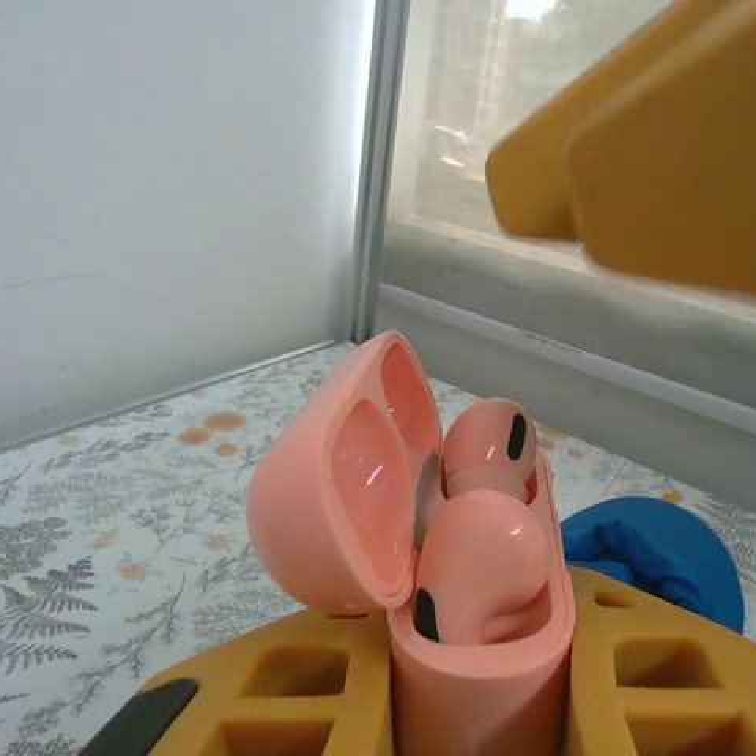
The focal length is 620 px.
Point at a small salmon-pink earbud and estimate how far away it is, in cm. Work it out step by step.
Pixel: (484, 555)
Edges: (418, 565), (547, 571)
Span in pixels = sqrt((547 - 418)^2 + (571 - 565)^2) = 129 px
True span: about 1.5 cm
Distance = focal length * true span / span in pixels = 620 * 1.5 / 129 = 7.2 cm
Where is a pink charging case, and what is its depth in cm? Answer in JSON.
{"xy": [340, 489], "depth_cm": 6.6}
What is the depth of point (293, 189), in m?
0.771
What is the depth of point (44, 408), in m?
0.606
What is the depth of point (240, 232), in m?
0.728
